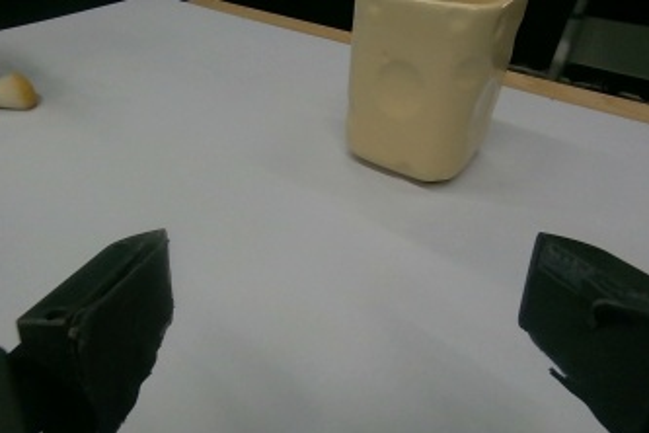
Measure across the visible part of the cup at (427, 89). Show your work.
True span ≈ 9.4 cm
Edge pixels: (348, 86), (498, 92)
Apparent span = √((498 − 348)² + (92 − 86)²) = 150 px
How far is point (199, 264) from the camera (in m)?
0.23
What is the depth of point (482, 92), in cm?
24.7
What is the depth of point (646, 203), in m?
0.27
